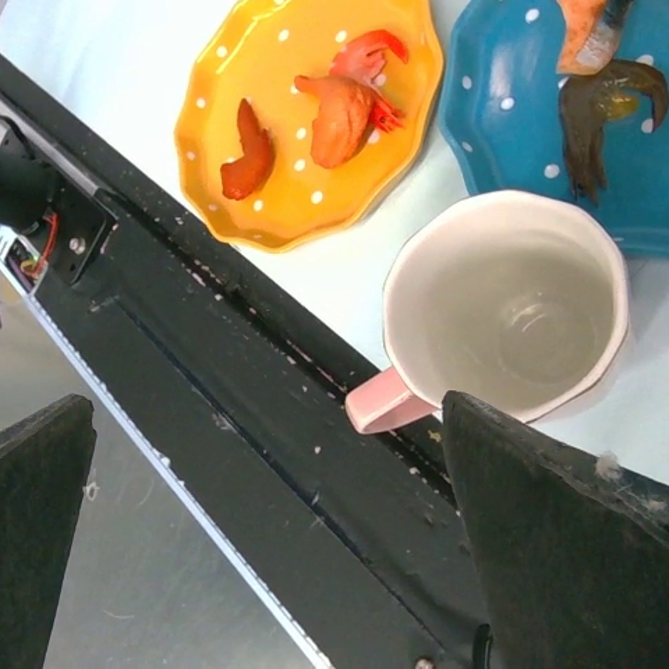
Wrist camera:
Prompt: What horizontal direction, left or right, takes the mug to the orange plate near (282, 38) in this picture?
[A] left
[B] right
Response: A

Prompt: compared to the orange plate near (282, 38), is the mug closer to or farther from the camera?
[A] closer
[B] farther
Response: A

Prompt: To place the orange plate near (282, 38) at the mug, would a person move it down or up in the picture?
[A] up
[B] down
Response: B

